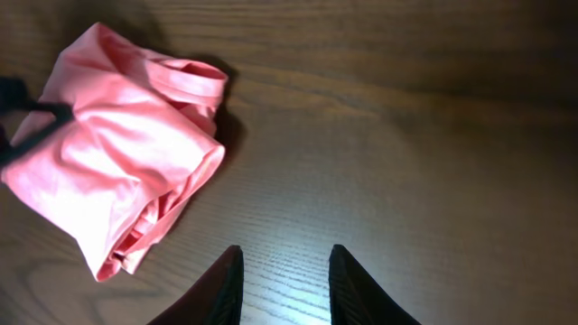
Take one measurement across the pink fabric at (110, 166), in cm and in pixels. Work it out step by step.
True size ≈ 18.0 cm
Endpoints: (75, 238), (166, 56)
Size in pixels = √((166 − 75)² + (238 − 56)²) = 203 px
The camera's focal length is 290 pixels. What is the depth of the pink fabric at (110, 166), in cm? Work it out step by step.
Depth = focal length × true size ÷ size in pixels = 290 × 18.0 ÷ 203 = 25.7 cm
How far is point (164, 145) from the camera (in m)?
0.240
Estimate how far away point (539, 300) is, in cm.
18.1
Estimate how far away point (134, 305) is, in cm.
28.7
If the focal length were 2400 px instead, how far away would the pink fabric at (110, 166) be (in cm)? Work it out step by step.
Depth = focal length × true size ÷ size in pixels = 2400 × 18.0 ÷ 203 = 212.8 cm
